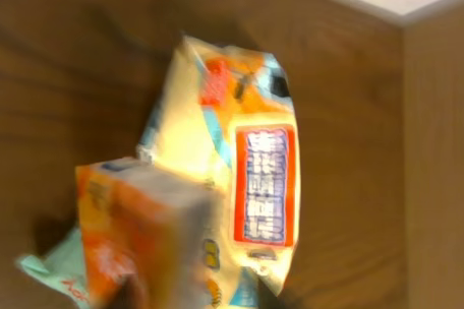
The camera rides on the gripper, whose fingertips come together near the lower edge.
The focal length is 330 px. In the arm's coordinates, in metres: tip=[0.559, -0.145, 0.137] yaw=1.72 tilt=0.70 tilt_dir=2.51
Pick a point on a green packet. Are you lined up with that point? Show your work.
Green packet: pixel (57, 270)
Where the gripper would land if lowered vertically: (75, 238)
Gap right in the image ≈ -0.017 m
Gap up in the image ≈ -0.012 m
Image right, in the arm's axes = (cos(yaw), sin(yaw)) = (cos(1.72), sin(1.72)) = (-0.149, 0.989)
Image up, in the arm's axes = (-sin(yaw), cos(yaw)) = (-0.989, -0.149)
Move = gap right * image right + gap up * image up = -0.017 * (-0.149, 0.989) + (-0.012) * (-0.989, -0.149) = (0.014, -0.015) m
Goal = tip + move = (0.559, -0.145) + (0.014, -0.015) = (0.573, -0.160) m
Length of the move = sqrt(0.014^2 + (-0.015)^2) = 0.021 m
Lined up (within 0.02 m)? 0.021 >= 0.02, so no
